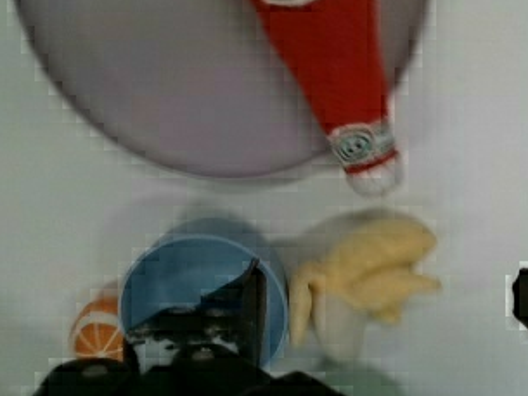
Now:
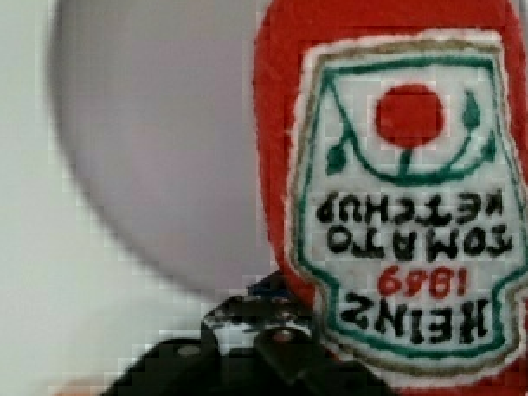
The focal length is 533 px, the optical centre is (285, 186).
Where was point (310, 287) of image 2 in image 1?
moved
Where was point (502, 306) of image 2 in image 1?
moved
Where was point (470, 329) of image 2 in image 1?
moved
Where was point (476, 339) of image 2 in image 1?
moved
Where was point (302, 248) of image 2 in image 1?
moved
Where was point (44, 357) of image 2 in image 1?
out of view
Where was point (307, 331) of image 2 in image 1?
on the gripper
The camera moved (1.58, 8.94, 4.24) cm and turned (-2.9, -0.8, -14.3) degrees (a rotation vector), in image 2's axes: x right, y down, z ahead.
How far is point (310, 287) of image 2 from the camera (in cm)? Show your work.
Match in image 1: it moved, so can't triangulate
Estimated depth ≈ 12.5 cm
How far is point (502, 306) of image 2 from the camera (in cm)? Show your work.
Match in image 1: it moved, so can't triangulate
Estimated depth ≈ 12.5 cm
